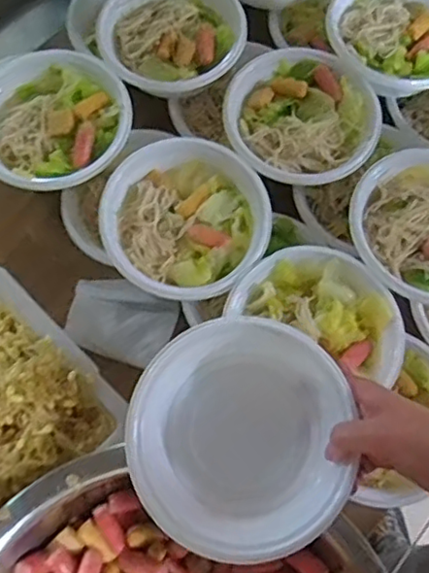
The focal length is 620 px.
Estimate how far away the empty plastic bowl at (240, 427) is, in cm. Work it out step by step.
Opposite edges: (240, 317), (240, 565)
Physical size ≈ 18.9 cm
Size in pixels = 565 - 317 = 248 px
Depth = focal length · physical size / size in pixels = 620 · 18.9 / 248 = 47.2 cm
